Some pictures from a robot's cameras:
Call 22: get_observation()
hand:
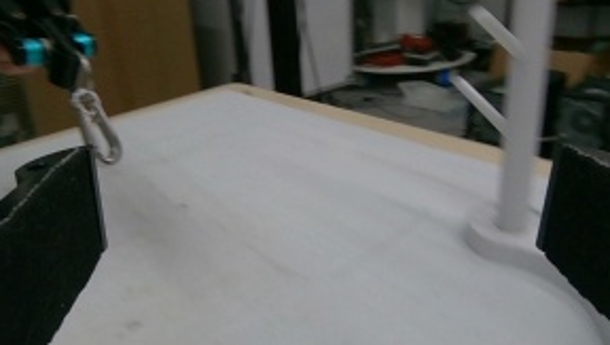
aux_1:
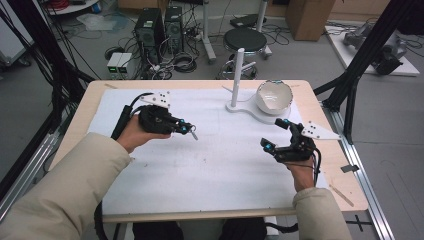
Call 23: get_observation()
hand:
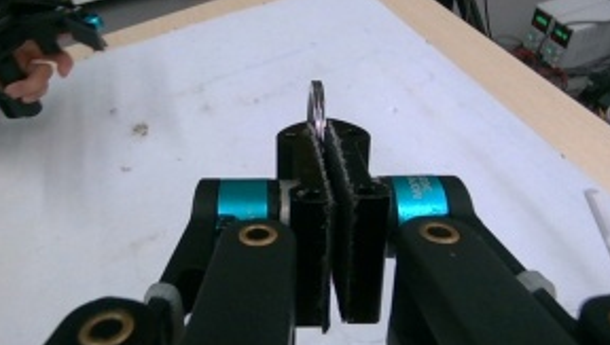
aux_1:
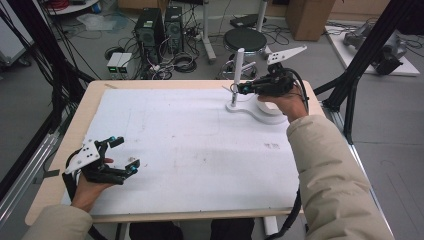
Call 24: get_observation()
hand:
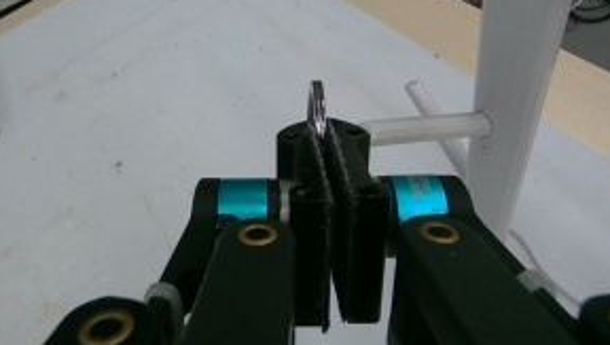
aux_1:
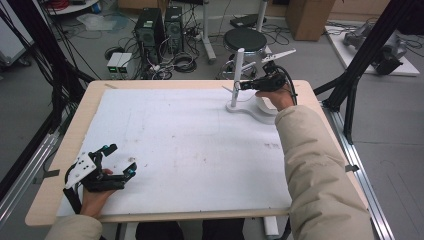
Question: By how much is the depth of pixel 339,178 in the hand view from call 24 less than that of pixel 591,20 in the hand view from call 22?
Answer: 2.54 m

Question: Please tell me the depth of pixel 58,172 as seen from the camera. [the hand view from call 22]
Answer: 0.07 m

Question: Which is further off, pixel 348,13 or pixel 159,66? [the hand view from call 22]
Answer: pixel 348,13

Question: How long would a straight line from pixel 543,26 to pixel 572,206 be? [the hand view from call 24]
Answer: 0.19 m

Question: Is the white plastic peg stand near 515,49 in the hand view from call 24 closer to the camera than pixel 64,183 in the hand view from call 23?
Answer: yes

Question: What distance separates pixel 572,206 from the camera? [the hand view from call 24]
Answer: 0.27 m

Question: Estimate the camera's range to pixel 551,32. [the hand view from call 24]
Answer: 0.12 m

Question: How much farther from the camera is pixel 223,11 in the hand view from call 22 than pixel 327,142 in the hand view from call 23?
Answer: 2.17 m

